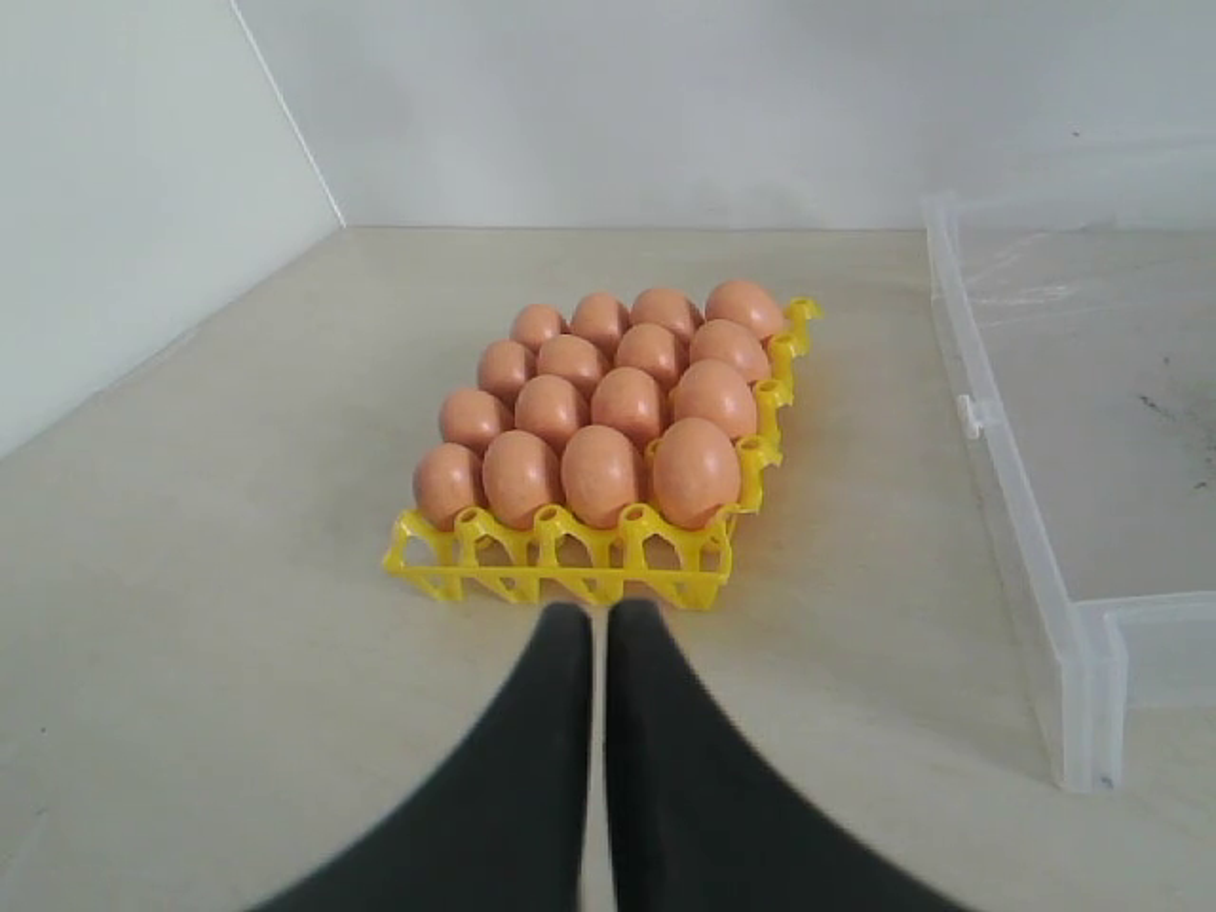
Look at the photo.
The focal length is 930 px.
[INFO] viewer distance to the table located at (228, 629) (centimeters): 56
[INFO] the brown egg located at (692, 470) physical width (centimeters): 4
[INFO] the table located at (228, 629) ↔ the brown egg located at (692, 470) distance (centimeters): 30
[INFO] the yellow tray located at (570, 567) distance from lens (centimeters): 46
